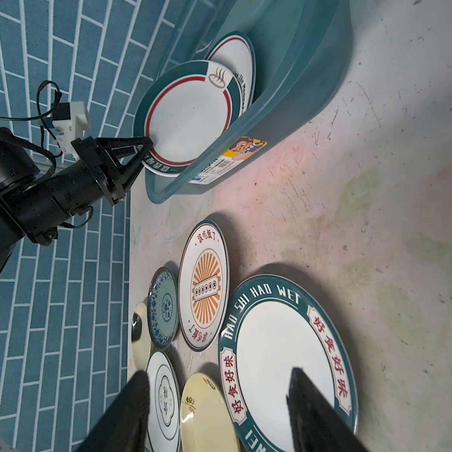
- The lettered plate near column 189, row 107: still ahead of the fingertips after they advance 20cm in the direction they face?
A: Yes
B: No
- A: Yes
- The bin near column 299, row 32: still ahead of the fingertips after they advance 20cm in the direction they face?
A: Yes
B: No
- B: No
- The white plate near column 204, row 284: still ahead of the fingertips after they advance 10cm in the direction they face?
A: No
B: Yes
- B: Yes
- so is the lettered plate near column 189, row 107 left of the tool tip or what
A: Yes
B: No
- A: Yes
- The bin, relative to the gripper: left side or right side?
A: right
B: left
- A: right
